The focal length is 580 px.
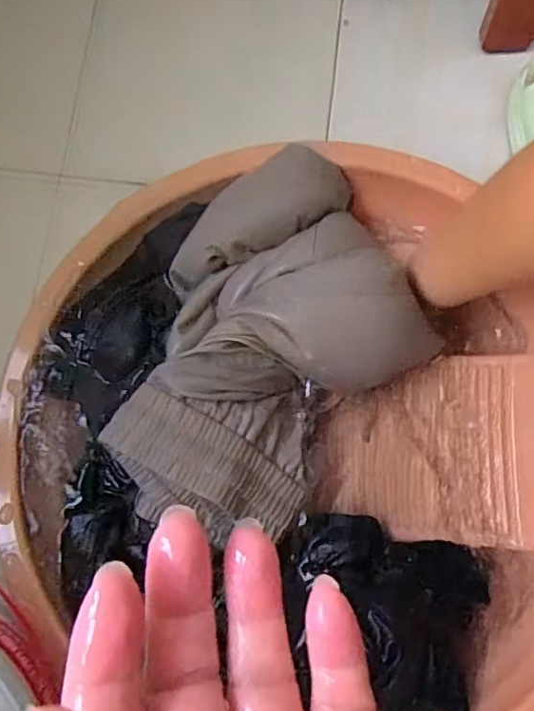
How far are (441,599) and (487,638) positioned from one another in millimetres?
40

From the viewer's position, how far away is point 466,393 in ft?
1.599

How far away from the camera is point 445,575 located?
449 millimetres

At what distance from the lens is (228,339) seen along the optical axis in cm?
42.2

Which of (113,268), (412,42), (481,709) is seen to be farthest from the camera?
(412,42)

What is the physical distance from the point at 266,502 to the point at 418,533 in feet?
0.426

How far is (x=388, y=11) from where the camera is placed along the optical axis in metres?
0.719

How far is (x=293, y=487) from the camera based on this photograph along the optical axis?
0.442 metres

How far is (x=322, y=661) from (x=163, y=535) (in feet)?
0.175

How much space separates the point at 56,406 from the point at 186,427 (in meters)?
0.114

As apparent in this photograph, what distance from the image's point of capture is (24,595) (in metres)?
0.421

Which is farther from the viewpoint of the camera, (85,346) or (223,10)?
(223,10)

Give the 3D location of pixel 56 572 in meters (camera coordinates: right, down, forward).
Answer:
(-0.156, 0.162, 0.428)

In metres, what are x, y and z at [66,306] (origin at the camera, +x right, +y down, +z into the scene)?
(-0.162, -0.040, 0.468)

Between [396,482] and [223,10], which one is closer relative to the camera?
[396,482]

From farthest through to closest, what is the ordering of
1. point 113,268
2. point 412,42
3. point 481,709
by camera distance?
point 412,42 → point 113,268 → point 481,709

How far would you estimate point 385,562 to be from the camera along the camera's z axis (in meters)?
0.453

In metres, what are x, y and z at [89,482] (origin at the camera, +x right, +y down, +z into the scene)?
(-0.135, 0.097, 0.440)

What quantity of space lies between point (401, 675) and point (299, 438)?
185 millimetres

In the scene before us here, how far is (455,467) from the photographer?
0.470 metres

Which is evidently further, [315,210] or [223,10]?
[223,10]

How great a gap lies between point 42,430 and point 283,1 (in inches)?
24.50

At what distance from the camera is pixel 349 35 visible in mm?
712
